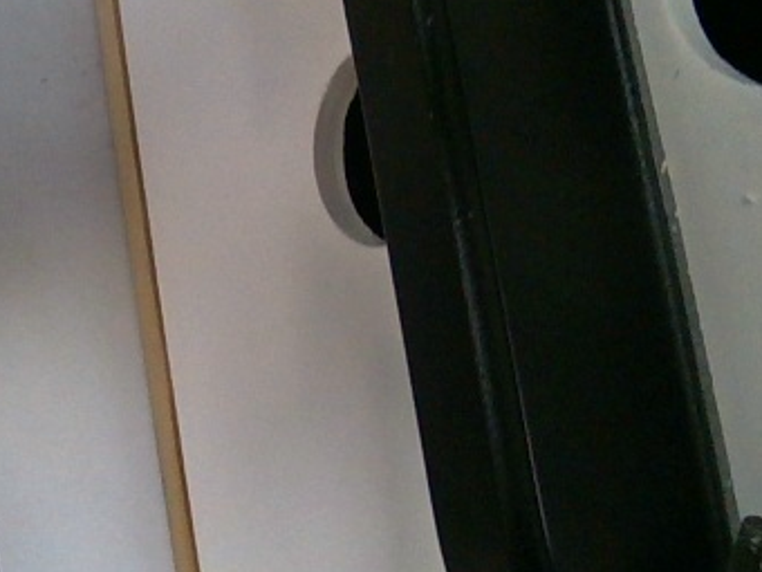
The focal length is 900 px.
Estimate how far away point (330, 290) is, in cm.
18.4
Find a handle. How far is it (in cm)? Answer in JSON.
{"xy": [565, 420], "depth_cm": 11.3}
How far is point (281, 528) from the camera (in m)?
0.209
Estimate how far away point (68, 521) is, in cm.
24.3
